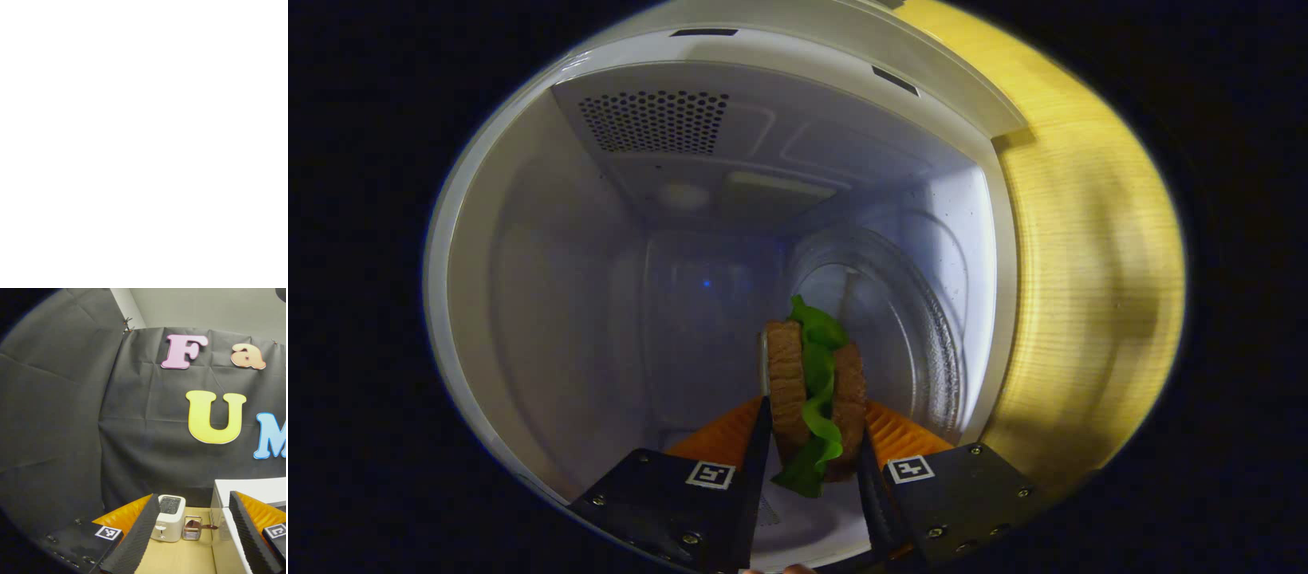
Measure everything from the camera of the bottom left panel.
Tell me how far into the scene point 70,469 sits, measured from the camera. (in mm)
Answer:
About 620 millimeters
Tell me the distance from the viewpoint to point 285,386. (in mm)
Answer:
About 596 millimeters
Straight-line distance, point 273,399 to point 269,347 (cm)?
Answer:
About 53.4 centimeters
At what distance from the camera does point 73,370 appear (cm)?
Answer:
About 64.6 centimeters
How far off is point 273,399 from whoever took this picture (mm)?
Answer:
About 630 millimeters
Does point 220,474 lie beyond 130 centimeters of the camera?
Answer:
No
